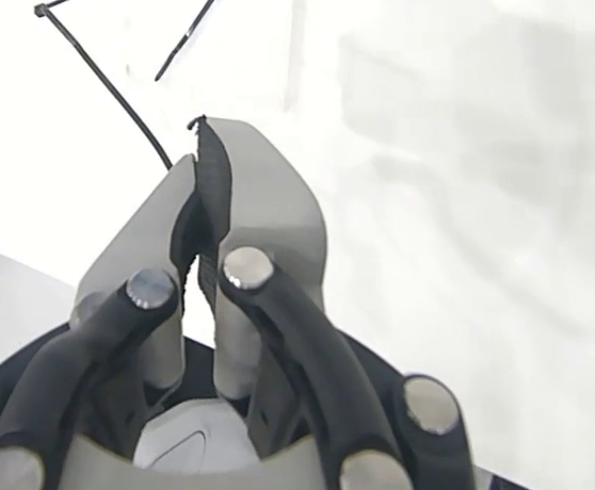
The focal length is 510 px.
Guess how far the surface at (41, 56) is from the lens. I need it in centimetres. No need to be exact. 24 cm.
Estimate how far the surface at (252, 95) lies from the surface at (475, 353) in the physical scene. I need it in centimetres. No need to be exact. 14 cm.
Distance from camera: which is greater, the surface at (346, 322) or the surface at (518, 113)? The surface at (346, 322).
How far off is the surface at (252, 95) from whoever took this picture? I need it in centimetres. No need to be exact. 20 cm.
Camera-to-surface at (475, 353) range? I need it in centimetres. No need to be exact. 23 cm.
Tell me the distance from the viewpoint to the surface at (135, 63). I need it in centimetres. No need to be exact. 22 cm.
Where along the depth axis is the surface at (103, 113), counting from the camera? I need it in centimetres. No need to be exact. 25 cm.
